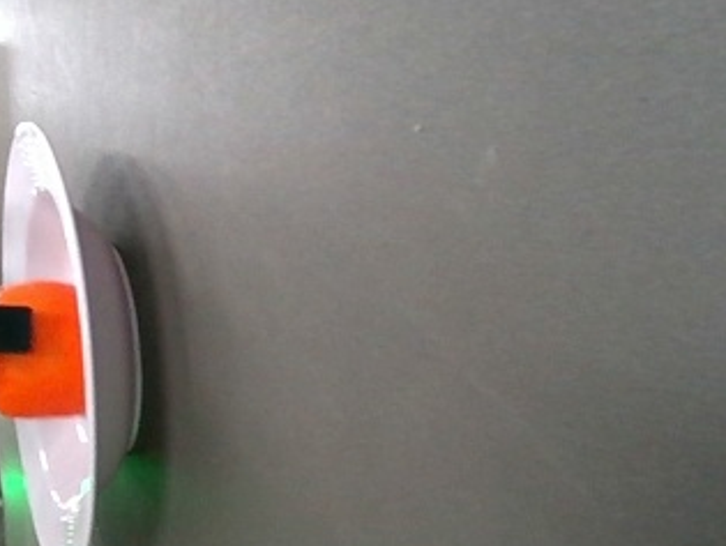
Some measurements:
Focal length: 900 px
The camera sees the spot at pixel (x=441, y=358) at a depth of 187 mm.
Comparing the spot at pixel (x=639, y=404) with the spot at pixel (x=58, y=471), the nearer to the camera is the spot at pixel (x=639, y=404).
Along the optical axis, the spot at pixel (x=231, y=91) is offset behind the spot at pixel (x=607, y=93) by 133 mm.
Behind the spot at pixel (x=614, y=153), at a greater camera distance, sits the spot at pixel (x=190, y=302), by 179 mm.
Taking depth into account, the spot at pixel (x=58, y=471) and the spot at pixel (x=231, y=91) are 261 mm apart.
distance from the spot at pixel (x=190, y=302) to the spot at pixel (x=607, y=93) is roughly 208 mm
